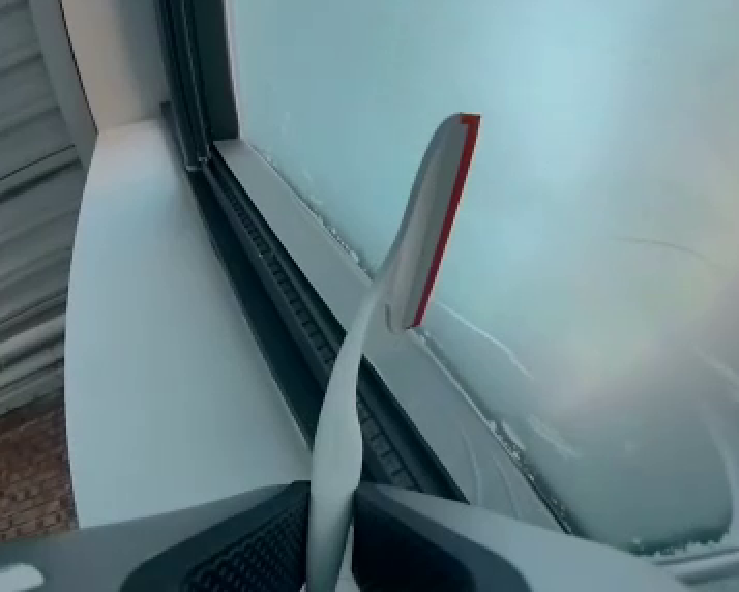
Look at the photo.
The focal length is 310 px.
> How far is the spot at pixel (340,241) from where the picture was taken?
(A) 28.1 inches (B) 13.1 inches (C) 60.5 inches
(B)
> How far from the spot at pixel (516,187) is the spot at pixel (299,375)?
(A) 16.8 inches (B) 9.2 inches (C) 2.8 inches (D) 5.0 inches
(B)
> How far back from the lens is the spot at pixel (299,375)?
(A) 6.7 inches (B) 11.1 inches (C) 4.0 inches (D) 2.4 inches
(B)
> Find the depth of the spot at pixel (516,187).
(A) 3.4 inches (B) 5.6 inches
(B)
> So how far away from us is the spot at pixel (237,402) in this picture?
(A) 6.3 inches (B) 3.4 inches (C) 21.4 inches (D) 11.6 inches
(D)
